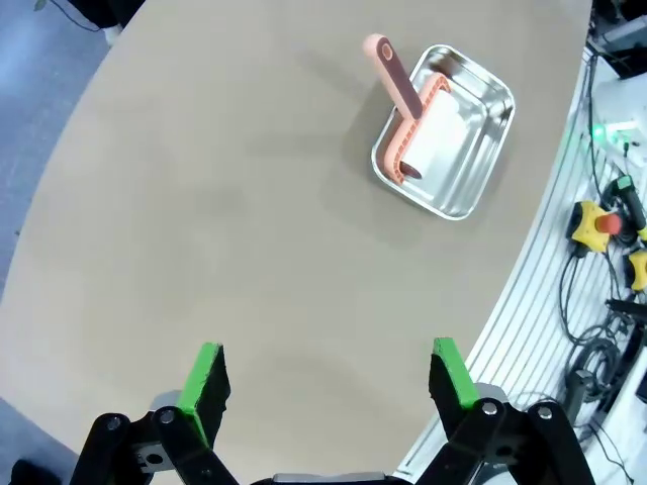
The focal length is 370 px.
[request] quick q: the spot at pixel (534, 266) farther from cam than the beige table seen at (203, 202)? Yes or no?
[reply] Yes.
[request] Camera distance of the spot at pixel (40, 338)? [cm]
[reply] Approximately 37.3 cm.
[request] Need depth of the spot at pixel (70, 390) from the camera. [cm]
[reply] Approximately 38.1 cm.
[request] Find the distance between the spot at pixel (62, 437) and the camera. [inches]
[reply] Approximately 15.0 in.
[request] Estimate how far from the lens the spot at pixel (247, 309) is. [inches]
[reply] Approximately 15.9 in.
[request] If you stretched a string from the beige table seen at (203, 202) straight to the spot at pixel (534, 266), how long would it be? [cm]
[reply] Approximately 57.2 cm.
